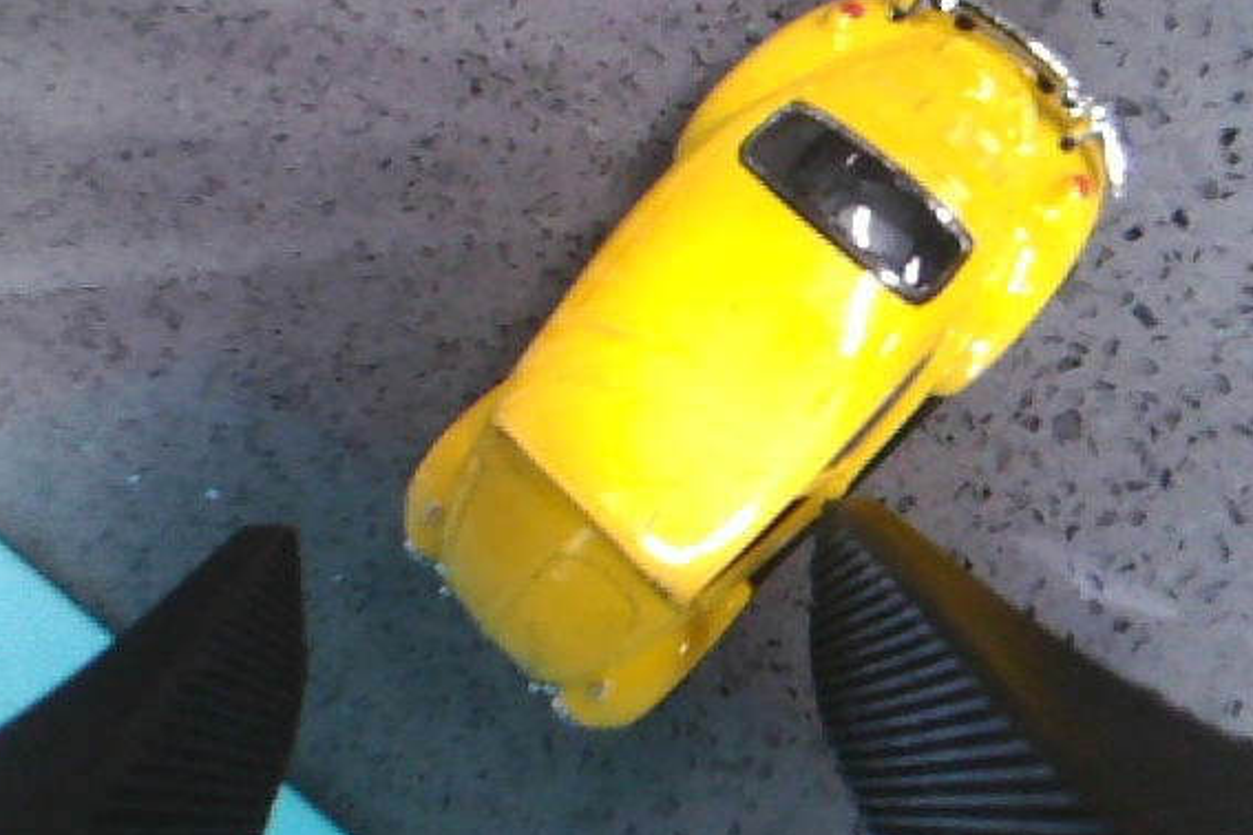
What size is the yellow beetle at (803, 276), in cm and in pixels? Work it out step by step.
Actual span ≈ 10.5 cm
Edge pixels: (473, 615), (1033, 41)
Span in the image = sqrt((1033 - 473)^2 + (615 - 41)^2) = 802 px
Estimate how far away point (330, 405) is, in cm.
21.3
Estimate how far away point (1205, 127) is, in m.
0.15
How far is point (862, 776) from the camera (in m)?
0.10
